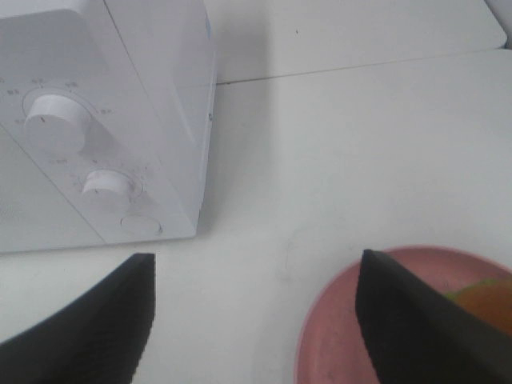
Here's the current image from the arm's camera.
Counting only the direction the gripper points, the microwave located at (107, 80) is ahead of the jaw tips by 15 centimeters.
Measured from the fingertips, the round button located at (58, 123) is 19 centimeters away.
The left/right displacement of the microwave relative to the tool tip is 9 centimeters left.
